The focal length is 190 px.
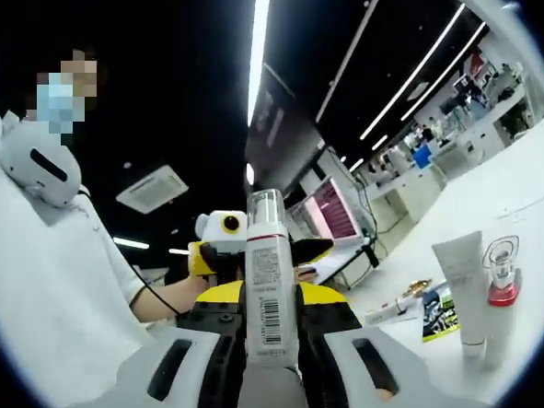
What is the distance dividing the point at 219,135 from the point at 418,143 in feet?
17.565

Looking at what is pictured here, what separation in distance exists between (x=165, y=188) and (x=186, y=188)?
38.8cm

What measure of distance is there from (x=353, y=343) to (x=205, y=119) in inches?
102.97

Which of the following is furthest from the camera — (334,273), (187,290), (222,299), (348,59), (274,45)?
(348,59)

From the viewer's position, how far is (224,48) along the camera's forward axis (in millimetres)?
1506

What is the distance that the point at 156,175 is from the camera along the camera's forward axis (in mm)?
2515

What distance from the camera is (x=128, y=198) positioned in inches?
101.65

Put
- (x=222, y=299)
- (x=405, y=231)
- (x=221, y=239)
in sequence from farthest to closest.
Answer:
(x=405, y=231), (x=221, y=239), (x=222, y=299)

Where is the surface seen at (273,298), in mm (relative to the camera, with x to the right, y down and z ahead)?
(1, 53, 100)

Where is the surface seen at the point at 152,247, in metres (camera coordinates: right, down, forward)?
(-3.160, 1.162, 4.392)

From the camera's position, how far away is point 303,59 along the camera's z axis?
7.198 ft

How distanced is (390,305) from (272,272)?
1.235 feet

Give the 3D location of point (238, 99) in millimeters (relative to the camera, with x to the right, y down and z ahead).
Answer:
(-422, -1327, 2198)

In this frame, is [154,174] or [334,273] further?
[154,174]

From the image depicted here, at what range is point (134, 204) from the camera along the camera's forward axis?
2765 mm

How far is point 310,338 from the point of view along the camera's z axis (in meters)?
0.063

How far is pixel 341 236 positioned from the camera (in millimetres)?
700

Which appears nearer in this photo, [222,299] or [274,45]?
[222,299]

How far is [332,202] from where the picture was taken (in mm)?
675

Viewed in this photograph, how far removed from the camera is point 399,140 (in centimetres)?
463.7

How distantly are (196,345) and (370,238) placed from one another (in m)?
0.636

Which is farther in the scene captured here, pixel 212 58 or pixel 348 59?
pixel 348 59

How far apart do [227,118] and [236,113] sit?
127 millimetres
